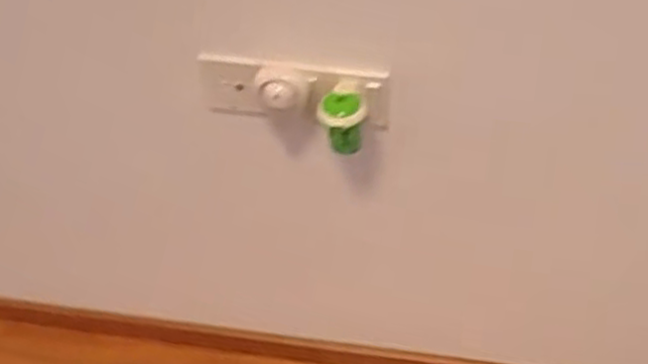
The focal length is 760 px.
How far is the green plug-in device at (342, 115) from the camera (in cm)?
94.8
